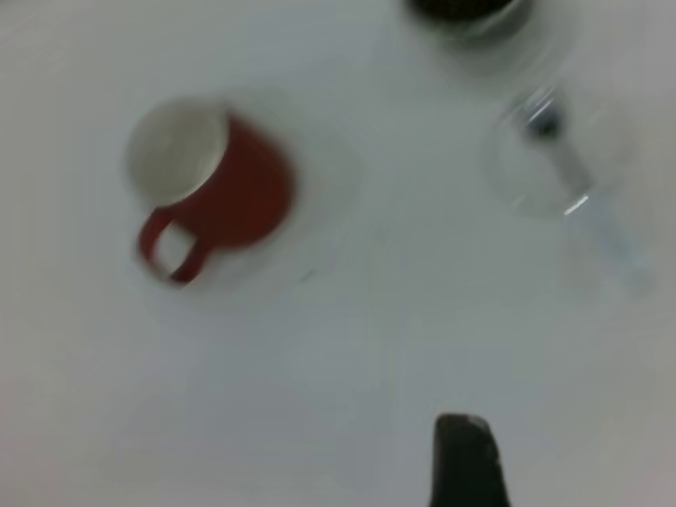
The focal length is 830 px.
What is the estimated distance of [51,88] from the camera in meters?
0.714

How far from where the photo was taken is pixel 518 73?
20.84 inches

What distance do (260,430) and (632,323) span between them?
233mm

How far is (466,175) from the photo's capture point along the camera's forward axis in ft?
1.717

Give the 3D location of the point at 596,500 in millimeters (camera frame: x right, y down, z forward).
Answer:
(133, 127, 435)

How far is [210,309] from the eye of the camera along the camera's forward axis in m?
0.575

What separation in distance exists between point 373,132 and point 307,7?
0.126 meters

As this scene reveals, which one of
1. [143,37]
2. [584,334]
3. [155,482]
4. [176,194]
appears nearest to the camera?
[584,334]

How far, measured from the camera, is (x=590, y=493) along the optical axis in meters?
0.437

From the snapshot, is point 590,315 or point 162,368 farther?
point 162,368

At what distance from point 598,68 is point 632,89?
0.026 metres

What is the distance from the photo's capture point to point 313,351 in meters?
0.530

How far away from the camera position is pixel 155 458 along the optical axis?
55.8 centimetres

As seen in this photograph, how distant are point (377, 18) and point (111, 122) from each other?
0.232 meters

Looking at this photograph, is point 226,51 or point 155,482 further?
point 226,51

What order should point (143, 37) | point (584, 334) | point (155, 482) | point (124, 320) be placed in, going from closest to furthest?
point (584, 334) < point (155, 482) < point (124, 320) < point (143, 37)

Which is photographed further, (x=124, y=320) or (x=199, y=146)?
(x=124, y=320)

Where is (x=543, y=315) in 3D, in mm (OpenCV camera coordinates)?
(116, 35, 475)

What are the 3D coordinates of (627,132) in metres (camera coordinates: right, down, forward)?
(0.167, -0.070, 0.488)

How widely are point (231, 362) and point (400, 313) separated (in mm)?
122

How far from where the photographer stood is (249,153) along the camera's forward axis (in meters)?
0.519

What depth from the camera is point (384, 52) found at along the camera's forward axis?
57.9cm

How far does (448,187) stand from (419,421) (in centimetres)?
14.6
